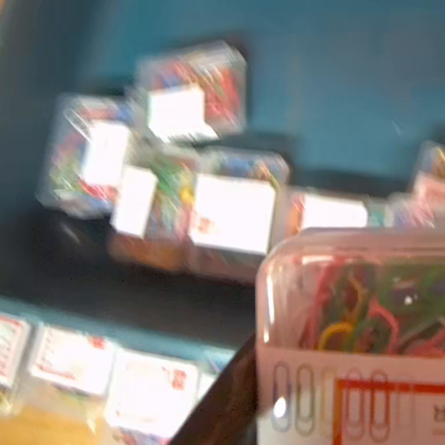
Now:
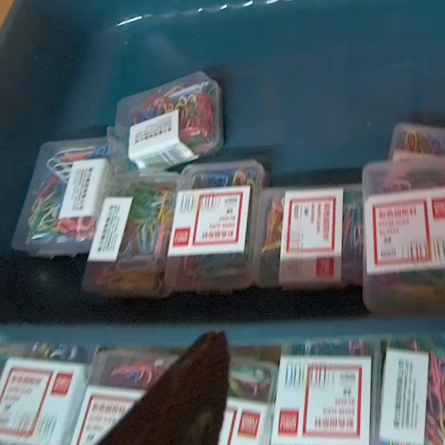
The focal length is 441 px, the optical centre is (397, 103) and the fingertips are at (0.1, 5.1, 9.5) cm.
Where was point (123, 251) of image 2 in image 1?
[149, 227]
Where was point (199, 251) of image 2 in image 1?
[223, 245]
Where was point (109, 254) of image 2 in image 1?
[136, 230]
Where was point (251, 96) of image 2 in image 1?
[275, 72]
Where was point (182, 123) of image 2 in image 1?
[207, 103]
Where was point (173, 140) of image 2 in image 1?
[198, 121]
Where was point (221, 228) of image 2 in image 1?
[244, 225]
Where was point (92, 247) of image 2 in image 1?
[116, 214]
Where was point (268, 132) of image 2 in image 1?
[290, 117]
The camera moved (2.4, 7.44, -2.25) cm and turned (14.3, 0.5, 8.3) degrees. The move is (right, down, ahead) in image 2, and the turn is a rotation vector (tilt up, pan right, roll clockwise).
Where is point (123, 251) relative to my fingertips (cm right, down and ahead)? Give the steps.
Match in image 1: (149, 227)
Lens distortion: small
Without the rotation = (149, 227) rotated by (-14.3, -0.5, -8.3) degrees = (145, 400)
Disparity in y = 400 - 251 = 149 px
Pixels from centre = 400 - 103 = 297 px
Depth = (focal length * move down - pixels from centre * move ahead) / disparity = (441 * 7.44 - 297 * (-2.25)) / 149 = (3281.04 - (-668.25)) / 149 = 3949.29 / 149 = 26.5 cm
Right of the camera ~ -16.5 cm
Down from the camera ~ 8.3 cm
From the fingertips = (right, down, depth) - fingertips = (-16.5, 8.3, 26.5) - (0.1, 5.1, 9.5) = (-16.6, 3.2, 17.0) cm
Between the fingers? no
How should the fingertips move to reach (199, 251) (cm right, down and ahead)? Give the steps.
Match in image 1: (223, 245)
Lens distortion: small
Without the rotation = (223, 245) rotated by (-14.3, -0.5, -8.3) degrees = (229, 410)
Disparity in y = 410 - 251 = 159 px
Pixels from centre = 410 - 103 = 307 px
Depth = (focal length * move down - pixels from centre * move ahead) / disparity = (441 * 7.44 - 307 * (-2.25)) / 159 = (3281.04 - (-690.75)) / 159 = 3971.79 / 159 = 25.0 cm
Right of the camera ~ -11.2 cm
Down from the camera ~ 7.8 cm
From the fingertips = (right, down, depth) - fingertips = (-11.2, 7.8, 25.0) - (0.1, 5.1, 9.5) = (-11.3, 2.7, 15.5) cm
Between the fingers? no
